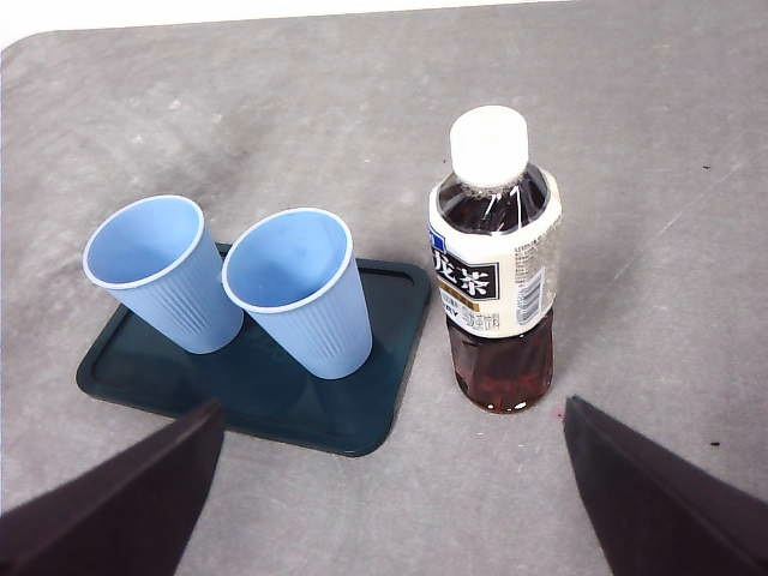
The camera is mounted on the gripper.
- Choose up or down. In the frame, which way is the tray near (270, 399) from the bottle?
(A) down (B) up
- (A)
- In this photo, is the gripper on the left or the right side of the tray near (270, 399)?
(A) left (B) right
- (B)
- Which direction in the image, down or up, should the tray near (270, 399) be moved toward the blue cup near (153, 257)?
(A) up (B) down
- (A)
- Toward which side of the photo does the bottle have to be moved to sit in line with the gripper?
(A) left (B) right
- (A)
